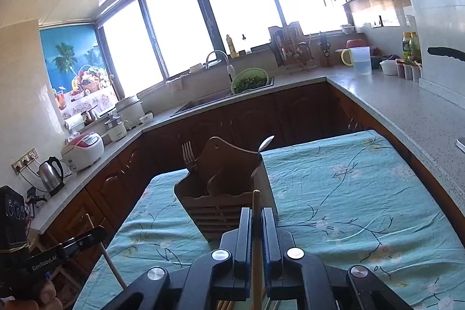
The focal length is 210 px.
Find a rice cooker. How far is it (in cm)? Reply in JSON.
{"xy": [83, 146], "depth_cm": 87.6}
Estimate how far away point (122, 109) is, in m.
1.413
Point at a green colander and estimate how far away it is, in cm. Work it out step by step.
Pixel: (249, 80)
Edge pixels: (231, 84), (268, 74)
Apparent span = √((268 − 231)² + (84 − 74)²) = 38 px
Real span ≈ 26.3 cm
Depth = focal length × real span ÷ apparent span = 210 × 26.3 ÷ 38 = 145.3 cm
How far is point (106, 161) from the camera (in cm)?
95.0
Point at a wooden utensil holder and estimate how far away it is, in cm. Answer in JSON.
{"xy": [215, 198], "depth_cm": 27.6}
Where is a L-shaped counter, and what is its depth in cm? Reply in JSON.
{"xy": [402, 109], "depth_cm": 44.2}
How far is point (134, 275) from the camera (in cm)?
29.4
